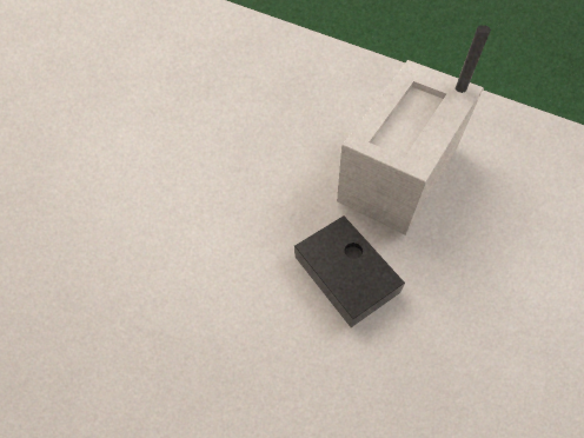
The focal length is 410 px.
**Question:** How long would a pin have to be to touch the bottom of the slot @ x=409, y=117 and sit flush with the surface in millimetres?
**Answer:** ~6mm

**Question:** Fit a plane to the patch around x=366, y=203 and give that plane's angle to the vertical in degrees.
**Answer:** ~0°

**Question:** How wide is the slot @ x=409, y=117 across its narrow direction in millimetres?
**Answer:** ~29mm

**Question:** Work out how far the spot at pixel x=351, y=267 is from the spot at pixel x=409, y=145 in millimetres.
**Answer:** ~103mm

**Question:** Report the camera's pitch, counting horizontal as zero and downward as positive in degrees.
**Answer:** ~56°

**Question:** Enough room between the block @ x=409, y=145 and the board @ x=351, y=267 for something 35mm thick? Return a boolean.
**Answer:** false

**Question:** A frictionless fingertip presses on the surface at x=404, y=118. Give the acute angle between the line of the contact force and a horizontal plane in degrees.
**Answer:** ~90°

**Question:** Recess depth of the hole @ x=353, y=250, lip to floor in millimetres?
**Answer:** ~6mm

